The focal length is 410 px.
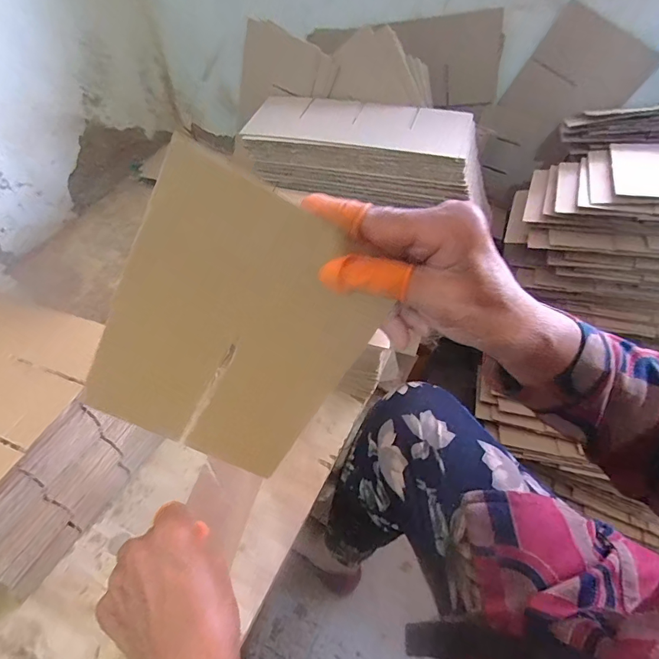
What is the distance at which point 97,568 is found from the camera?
464 mm

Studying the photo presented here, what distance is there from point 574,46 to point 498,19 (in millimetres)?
125

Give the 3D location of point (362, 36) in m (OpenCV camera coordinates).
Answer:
(0.049, -0.434, 0.612)

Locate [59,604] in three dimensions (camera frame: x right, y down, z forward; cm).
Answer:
(-29.0, 29.6, 44.4)

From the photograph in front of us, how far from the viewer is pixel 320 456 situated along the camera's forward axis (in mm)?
551

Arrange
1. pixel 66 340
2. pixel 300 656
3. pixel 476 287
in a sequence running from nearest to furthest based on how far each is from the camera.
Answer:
pixel 476 287 → pixel 66 340 → pixel 300 656

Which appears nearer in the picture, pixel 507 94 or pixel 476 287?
pixel 476 287

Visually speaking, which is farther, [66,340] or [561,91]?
[561,91]

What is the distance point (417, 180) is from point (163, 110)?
2.272 ft

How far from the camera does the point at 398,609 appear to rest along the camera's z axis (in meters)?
0.730

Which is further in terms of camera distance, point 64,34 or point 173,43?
point 173,43

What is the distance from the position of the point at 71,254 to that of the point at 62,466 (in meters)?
0.489

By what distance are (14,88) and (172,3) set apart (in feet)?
1.148

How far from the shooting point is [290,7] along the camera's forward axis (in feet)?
2.608

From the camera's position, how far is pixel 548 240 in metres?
0.587

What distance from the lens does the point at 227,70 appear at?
886 millimetres

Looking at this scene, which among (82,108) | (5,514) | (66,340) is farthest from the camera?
(82,108)

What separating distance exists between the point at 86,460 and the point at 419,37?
810 millimetres

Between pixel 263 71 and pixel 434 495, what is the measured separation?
2.345ft

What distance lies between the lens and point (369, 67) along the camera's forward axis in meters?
0.643

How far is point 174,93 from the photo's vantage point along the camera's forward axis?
0.963 metres

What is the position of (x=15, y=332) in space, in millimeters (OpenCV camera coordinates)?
(-355, 4, 467)

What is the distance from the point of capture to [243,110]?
80.5 cm
